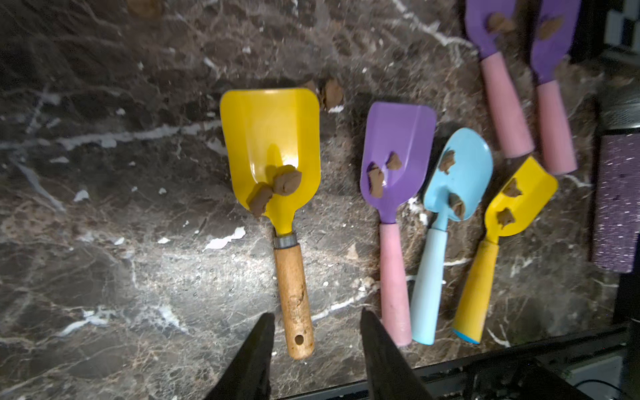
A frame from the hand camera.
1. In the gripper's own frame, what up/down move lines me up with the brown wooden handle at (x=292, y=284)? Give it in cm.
4.7 cm down.
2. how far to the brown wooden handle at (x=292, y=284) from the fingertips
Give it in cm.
Roughly 8.0 cm.
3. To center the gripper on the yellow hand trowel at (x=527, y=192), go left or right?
Right.
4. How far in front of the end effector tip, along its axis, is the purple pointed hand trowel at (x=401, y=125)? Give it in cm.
Roughly 14.1 cm.
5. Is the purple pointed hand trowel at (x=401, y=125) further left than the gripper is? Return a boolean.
False
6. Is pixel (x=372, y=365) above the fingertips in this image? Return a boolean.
False.
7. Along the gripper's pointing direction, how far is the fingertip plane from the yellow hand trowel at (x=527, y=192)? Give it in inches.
Roughly 6.8 in.
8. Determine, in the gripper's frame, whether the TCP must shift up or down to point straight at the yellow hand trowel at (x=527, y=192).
Down.
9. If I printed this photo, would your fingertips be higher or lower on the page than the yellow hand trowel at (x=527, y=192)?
Lower.
